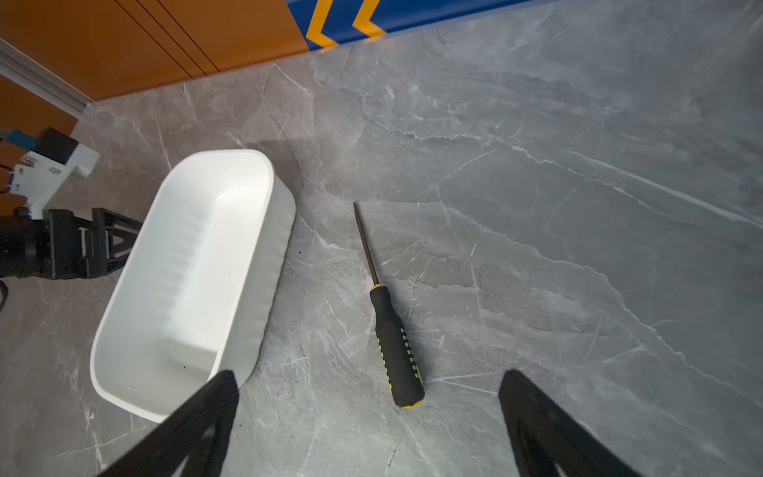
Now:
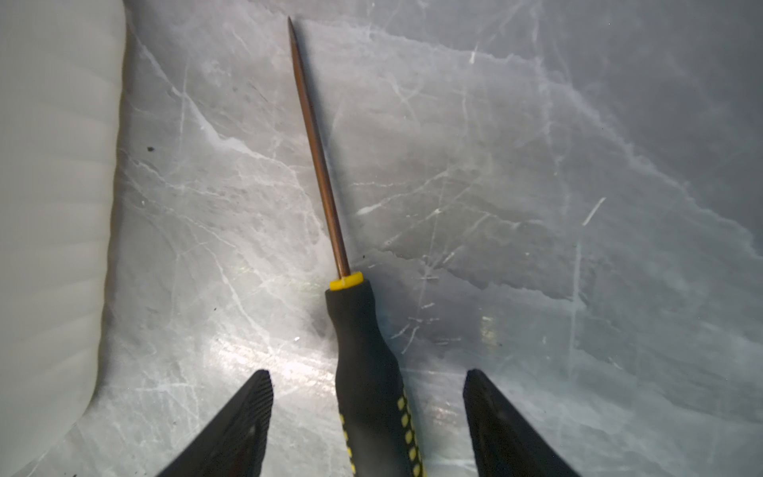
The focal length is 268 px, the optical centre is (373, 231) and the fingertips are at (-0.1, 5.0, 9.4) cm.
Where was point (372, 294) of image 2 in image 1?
[388, 293]
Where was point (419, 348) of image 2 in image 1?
[413, 320]
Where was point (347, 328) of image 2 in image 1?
[378, 303]
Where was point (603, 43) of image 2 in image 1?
[462, 193]
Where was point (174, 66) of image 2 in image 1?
[311, 222]
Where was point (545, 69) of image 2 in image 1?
[444, 204]
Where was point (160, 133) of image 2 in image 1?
[304, 246]
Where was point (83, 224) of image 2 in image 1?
[274, 280]
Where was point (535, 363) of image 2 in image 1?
[465, 318]
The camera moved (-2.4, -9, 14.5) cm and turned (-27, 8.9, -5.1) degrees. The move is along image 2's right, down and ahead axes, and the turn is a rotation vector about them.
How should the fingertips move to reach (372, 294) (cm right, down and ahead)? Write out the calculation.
Same point in image 1: (388, 293)
Lens distortion: small
Corrected for the turn = (388, 293) rotated by (27, -8.9, 5.1) degrees = (346, 163)
Shift in y = 163 - 294 = -131 px
Pixels from centre = 163 - 231 = -68 px
Depth = (focal length * move down - pixels from centre * move ahead) / shift = (268 * (-9) - (-68) * 14.5) / (-131) = (-2412 - (-986)) / (-131) = -1426 / (-131) = 10.9 cm
Right of the camera ≈ -0.1 cm
Down from the camera ≈ 2.4 cm
From the fingertips = (right, down, depth) - fingertips = (-0.1, 2.4, 10.9) - (-0.1, 5.0, 9.4) = (0.0, -2.6, 1.5) cm
Is that point where the fingertips would close? no
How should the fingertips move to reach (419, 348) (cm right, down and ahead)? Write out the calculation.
Same point in image 1: (413, 320)
Lens distortion: small
Corrected for the turn = (413, 320) rotated by (27, -8.9, 5.1) degrees = (367, 191)
Shift in y = 191 - 348 = -157 px
Pixels from centre = 191 - 231 = -40 px
Depth = (focal length * move down - pixels from centre * move ahead) / shift = (268 * (-9) - (-40) * 14.5) / (-157) = (-2412 - (-580)) / (-157) = -1832 / (-157) = 11.7 cm
Right of the camera ≈ 2.0 cm
Down from the camera ≈ 4.8 cm
From the fingertips = (right, down, depth) - fingertips = (2.0, 4.8, 11.7) - (-0.1, 5.0, 9.4) = (2.1, -0.2, 2.3) cm
Is that point where the fingertips would close? no
